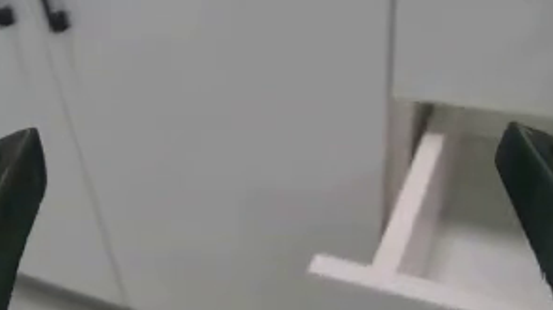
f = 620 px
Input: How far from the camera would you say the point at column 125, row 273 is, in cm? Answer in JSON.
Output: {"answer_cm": 85.2}
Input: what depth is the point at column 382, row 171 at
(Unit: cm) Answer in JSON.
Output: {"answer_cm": 59.8}
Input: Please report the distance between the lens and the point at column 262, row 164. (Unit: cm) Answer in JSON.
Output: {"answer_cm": 64.7}
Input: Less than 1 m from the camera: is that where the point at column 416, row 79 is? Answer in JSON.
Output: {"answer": true}
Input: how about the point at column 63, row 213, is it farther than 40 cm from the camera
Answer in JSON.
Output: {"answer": true}
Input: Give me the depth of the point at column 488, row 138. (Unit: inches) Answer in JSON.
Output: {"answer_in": 30.2}
